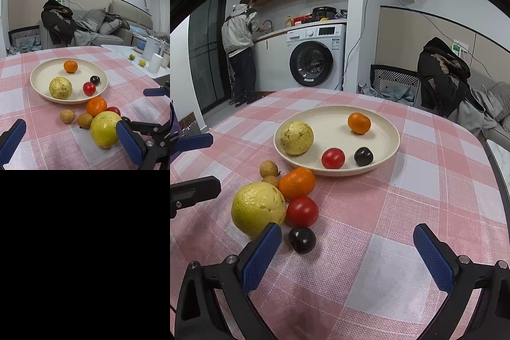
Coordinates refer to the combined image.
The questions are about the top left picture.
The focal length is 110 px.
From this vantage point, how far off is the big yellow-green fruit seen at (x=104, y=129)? 12.9 centimeters
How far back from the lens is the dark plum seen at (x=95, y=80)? 26.0 centimeters
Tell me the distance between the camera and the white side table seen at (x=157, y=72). 56.2 centimeters
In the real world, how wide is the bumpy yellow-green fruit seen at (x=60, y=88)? 4.6 centimeters
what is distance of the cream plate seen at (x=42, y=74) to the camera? 29.5 centimeters
